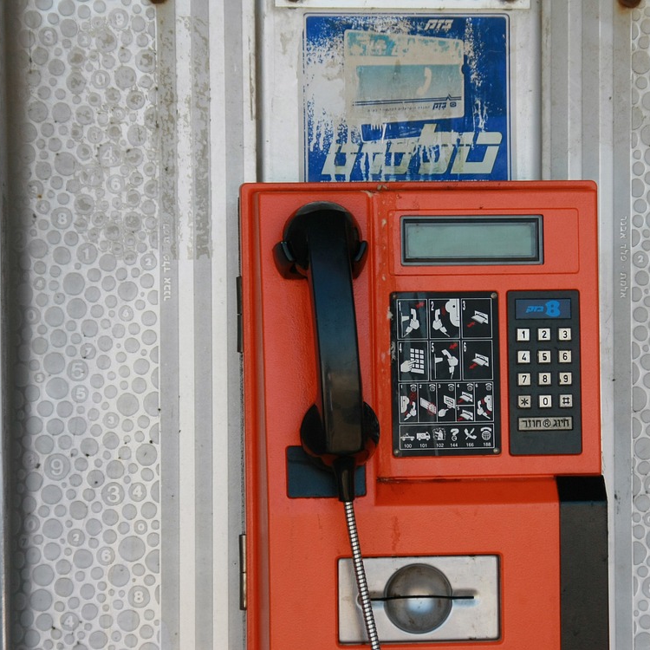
Q: Find the true width of the blue sign above phone at x=405, y=99. In centimeters, please. Return JSON.
A: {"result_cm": 15.1}
Q: The orange metal phone body at x=392, y=479 is how far from the blue sign above phone at x=405, y=99? In centimeters, please. Return JSON.
A: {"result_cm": 36.3}
Q: Sanity check: how long is the black telephone handset at x=335, y=337 really? In centimeters, please. Return JSON.
A: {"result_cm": 22.8}
